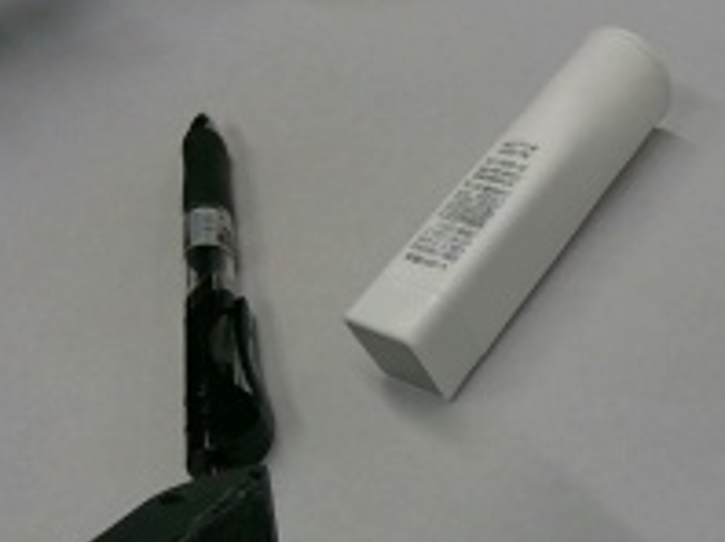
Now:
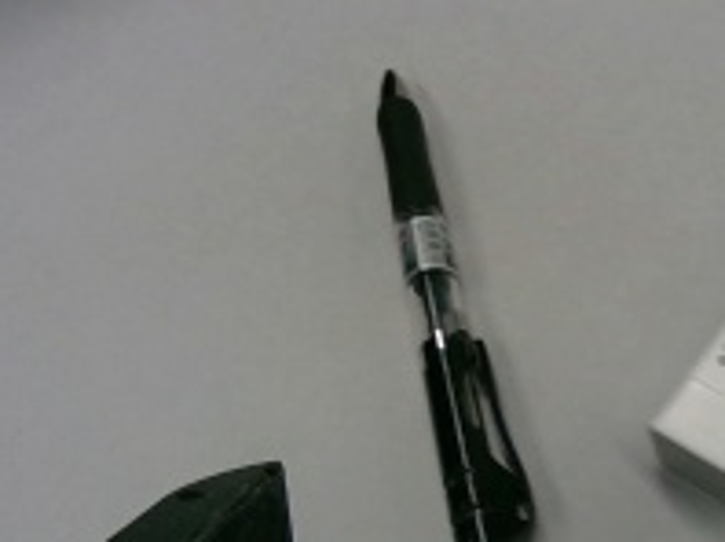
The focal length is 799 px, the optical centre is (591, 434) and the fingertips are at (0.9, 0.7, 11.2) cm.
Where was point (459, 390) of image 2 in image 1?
[210, 331]
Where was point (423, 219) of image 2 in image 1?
[203, 210]
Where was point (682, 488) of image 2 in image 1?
[403, 390]
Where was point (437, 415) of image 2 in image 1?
[189, 353]
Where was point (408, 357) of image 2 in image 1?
[178, 318]
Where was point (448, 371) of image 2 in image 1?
[203, 318]
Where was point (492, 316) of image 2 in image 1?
[263, 284]
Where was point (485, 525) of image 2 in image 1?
[210, 430]
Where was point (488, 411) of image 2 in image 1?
[237, 349]
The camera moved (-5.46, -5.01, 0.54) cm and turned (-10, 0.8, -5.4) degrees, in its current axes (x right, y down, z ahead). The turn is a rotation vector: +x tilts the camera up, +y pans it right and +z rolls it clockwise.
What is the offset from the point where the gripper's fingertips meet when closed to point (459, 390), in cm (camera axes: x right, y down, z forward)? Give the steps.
Same point in image 1: (210, 331)
Lens distortion: small
Corrected for the turn = (210, 331) rotated by (10, -0.8, 5.4) degrees = (198, 145)
Disparity in x = 198 − 459 = -261 px
Pixels from centre = 198 − 591 = -393 px
Depth = (focal length × move right − pixels from centre × move ahead) ÷ disparity = (799 × (-5.46) − (-393) × 0.54) ÷ (-261) = (-4362.54 − (-212.22)) ÷ (-261) = -4150.32 ÷ (-261) = 15.9 cm
Right of the camera = (x − centre x) × depth ÷ focal length = (459 − 591) × 15.9 ÷ 799 = -2.6 cm
Down from the camera = (y − centre y) × depth ÷ focal length = (390 − 434) × 15.9 ÷ 799 = -0.9 cm
Offset = (right, down, depth) − fingertips = (-2.6, -0.9, 15.9) − (0.9, 0.7, 11.2) = (-3.5, -1.6, 4.7) cm
Would closing now pinch that exact spot? no
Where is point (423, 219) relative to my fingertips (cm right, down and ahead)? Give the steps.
Same point in image 1: (203, 210)
Lens distortion: small
Corrected for the turn = (203, 210) rotated by (10, -0.8, 5.4) degrees = (192, 8)
Disparity in x = 192 − 423 = -231 px
Pixels from centre = 192 − 591 = -399 px
Depth = (focal length × move right − pixels from centre × move ahead) ÷ disparity = (799 × (-5.46) − (-399) × 0.54) ÷ (-231) = (-4362.54 − (-215.46)) ÷ (-231) = -4147.08 ÷ (-231) = 18.0 cm
Right of the camera = (x − centre x) × depth ÷ focal length = (423 − 591) × 18.0 ÷ 799 = -3.8 cm
Down from the camera = (y − centre y) × depth ÷ focal length = (219 − 434) × 18.0 ÷ 799 = -4.8 cm
Offset = (right, down, depth) − fingertips = (-3.8, -4.8, 18.0) − (0.9, 0.7, 11.2) = (-4.7, -5.5, 6.8) cm
Would closing now pinch that exact spot? no
